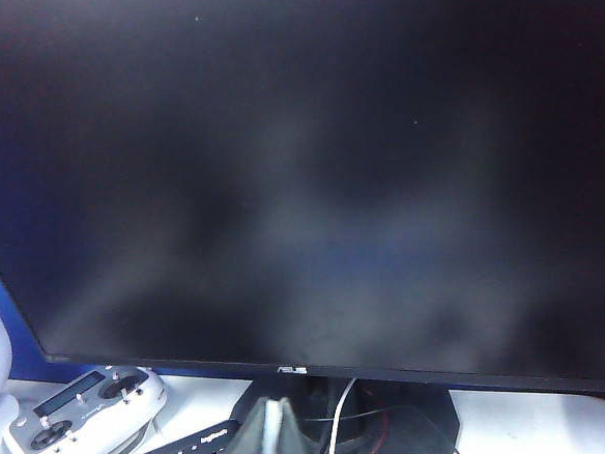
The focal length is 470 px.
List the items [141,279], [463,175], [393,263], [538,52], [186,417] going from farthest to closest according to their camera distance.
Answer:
1. [186,417]
2. [141,279]
3. [393,263]
4. [463,175]
5. [538,52]

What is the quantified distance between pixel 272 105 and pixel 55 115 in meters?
0.178

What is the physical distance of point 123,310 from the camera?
46.5 cm

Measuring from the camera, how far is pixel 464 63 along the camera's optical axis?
0.268 m

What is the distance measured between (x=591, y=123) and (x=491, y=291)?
13.1 centimetres

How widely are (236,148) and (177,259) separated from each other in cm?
12.6

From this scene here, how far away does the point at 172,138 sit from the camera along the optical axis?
34.7 cm

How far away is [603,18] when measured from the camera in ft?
0.784

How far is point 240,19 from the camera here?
0.290 meters

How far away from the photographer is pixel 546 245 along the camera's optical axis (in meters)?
0.309

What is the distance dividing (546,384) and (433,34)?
27.5 centimetres

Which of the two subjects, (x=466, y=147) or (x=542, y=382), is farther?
(x=542, y=382)

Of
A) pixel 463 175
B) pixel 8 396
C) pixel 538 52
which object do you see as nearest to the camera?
pixel 538 52

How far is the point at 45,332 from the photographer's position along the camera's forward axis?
52.1 centimetres

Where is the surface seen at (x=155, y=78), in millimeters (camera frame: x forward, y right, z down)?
(327, -101, -102)

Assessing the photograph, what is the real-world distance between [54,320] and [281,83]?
37.1 centimetres

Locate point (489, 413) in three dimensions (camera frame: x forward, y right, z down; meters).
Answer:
(0.524, 0.208, 0.207)

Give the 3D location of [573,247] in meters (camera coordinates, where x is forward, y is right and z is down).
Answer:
(0.305, 0.177, 0.013)

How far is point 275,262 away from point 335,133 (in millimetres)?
123

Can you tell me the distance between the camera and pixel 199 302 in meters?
0.429

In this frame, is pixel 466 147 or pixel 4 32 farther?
pixel 4 32

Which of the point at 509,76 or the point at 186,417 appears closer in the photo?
the point at 509,76

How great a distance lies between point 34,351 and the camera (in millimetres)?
723
